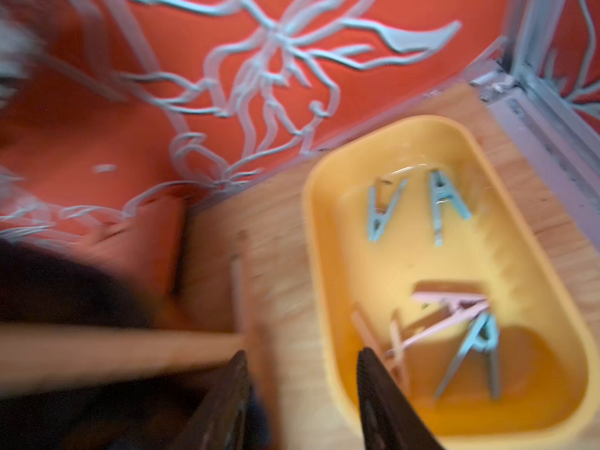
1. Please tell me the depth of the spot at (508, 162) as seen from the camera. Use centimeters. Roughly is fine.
~25cm
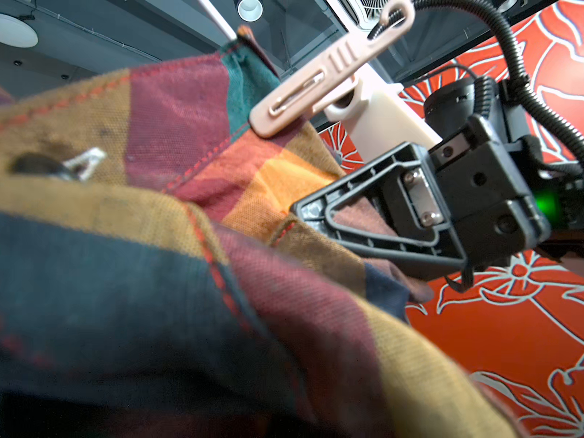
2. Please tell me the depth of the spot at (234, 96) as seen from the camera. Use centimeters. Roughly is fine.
~11cm
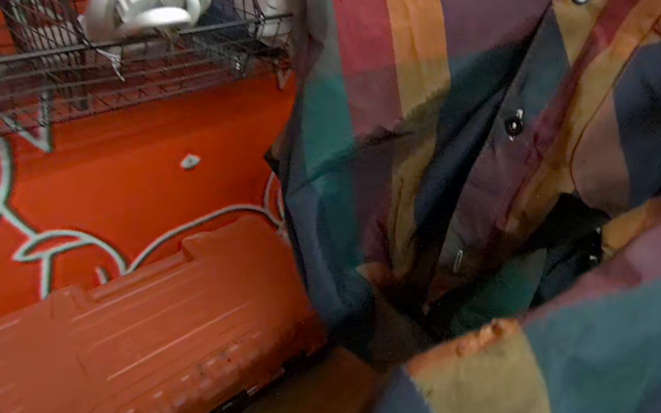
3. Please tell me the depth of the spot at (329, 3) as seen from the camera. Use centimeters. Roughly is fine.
~32cm
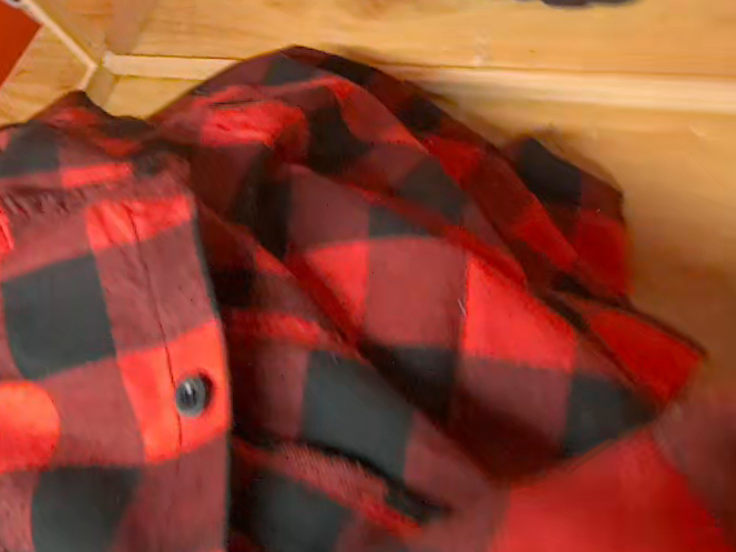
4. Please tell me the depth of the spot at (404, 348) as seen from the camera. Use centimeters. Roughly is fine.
~27cm
